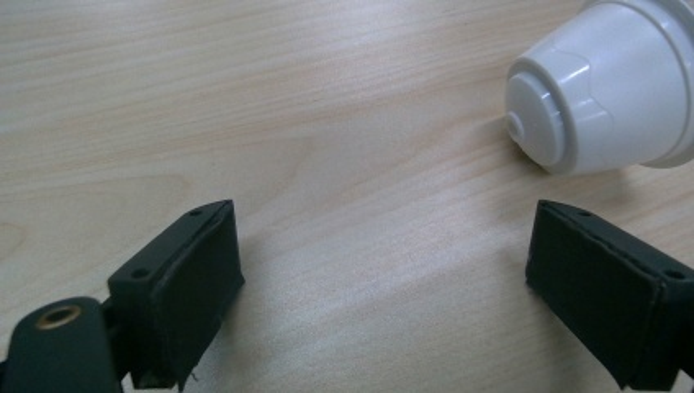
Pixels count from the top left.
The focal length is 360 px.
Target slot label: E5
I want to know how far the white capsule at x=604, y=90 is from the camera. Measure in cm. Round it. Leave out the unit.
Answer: 9
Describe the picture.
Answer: A white, cup-shaped capsule lies on its side on a pale wood-grain surface, at the upper right beyond a pair of spread black gripper fingers.
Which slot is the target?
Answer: Slot E5
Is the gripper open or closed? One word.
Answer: Open
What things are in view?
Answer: A white capsule, two dark gripper fingers and a light wooden surface are in view.
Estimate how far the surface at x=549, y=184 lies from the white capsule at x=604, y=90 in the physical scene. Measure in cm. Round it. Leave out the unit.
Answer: 4
